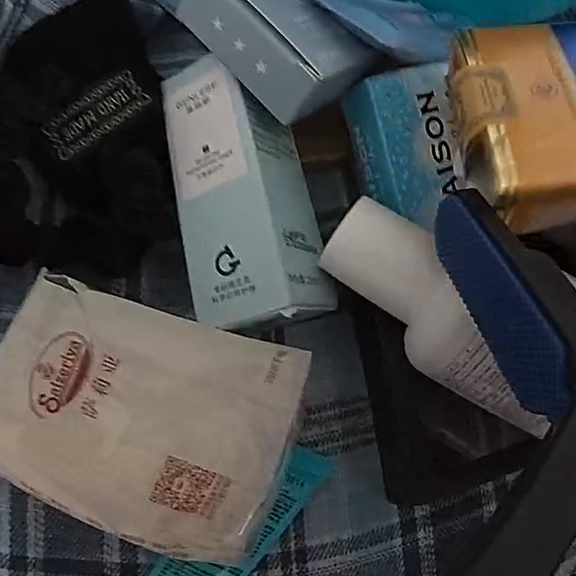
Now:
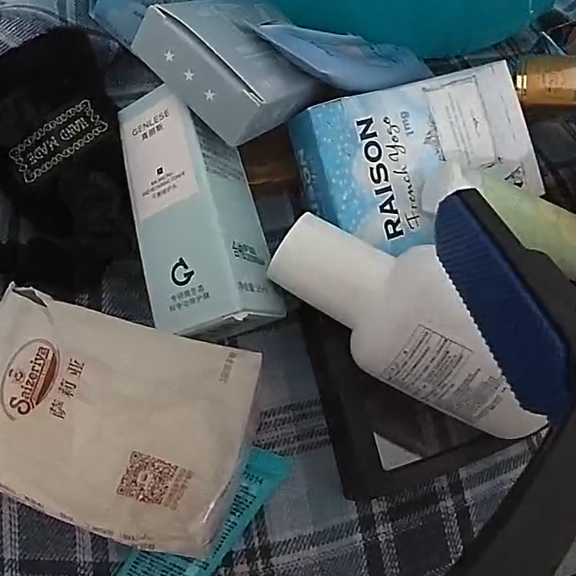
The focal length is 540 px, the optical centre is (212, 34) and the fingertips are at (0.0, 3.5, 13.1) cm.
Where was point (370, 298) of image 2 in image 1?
[427, 292]
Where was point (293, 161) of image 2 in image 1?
[348, 139]
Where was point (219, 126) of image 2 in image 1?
[270, 101]
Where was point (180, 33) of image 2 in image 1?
out of view
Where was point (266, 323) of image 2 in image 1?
[317, 316]
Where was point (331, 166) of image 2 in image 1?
[390, 142]
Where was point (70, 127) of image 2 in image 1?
[109, 100]
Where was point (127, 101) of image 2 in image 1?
[171, 70]
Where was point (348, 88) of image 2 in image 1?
[408, 59]
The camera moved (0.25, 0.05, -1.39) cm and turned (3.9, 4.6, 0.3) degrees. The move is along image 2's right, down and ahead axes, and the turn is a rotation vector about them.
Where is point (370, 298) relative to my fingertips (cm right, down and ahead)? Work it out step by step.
Match in image 1: (427, 292)
Lens distortion: too large to triangulate
Depth by eye ≈ 12.3 cm
Right of the camera ≈ 4.1 cm
Down from the camera ≈ 6.8 cm
From the fingertips = (right, down, depth) − fingertips = (4.1, 6.8, 12.3) − (0.0, 3.5, 13.1) = (4.1, 3.3, -0.8) cm
Would closing now pinch that exact spot? no
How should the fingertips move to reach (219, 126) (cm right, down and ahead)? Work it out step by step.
Match in image 1: (270, 101)
Lens distortion: too large to triangulate
Depth by eye ≈ 15.7 cm
Right of the camera = (x − centre x) × depth / focal length = (219 − 212) × 15.7 / 540 = 0.2 cm
Down from the camera = (y − centre y) × depth / focal length = (126 − 34) × 15.7 / 540 = 2.7 cm
From the fingertips = (right, down, depth) − fingertips = (0.2, 2.7, 15.7) − (0.0, 3.5, 13.1) = (0.2, -0.8, 2.6) cm
Would closing now pinch that exact spot? no
